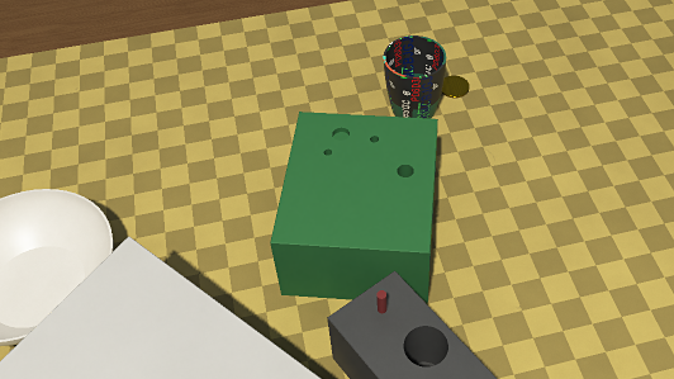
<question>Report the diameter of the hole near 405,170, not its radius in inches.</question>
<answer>~0.4 inches</answer>
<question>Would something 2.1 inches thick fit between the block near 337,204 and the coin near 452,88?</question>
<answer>Yes</answer>
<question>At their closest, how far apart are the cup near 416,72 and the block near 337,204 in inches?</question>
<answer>~1.7 inches</answer>
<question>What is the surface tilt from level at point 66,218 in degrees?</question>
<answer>~46 deg</answer>
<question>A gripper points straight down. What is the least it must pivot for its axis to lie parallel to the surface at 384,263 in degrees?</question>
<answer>~0 deg</answer>
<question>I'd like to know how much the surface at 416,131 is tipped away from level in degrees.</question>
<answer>~0 deg</answer>
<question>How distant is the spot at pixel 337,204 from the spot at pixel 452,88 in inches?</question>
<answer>~7.5 inches</answer>
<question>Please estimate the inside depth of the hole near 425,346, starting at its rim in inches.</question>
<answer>~1.7 inches</answer>
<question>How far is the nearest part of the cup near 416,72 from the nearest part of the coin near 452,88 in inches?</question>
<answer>~0.4 inches</answer>
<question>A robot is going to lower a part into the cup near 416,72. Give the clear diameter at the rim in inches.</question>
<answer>~1.7 inches</answer>
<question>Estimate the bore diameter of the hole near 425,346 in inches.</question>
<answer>~1.0 inches</answer>
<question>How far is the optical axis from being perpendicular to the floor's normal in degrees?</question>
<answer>~51 deg</answer>
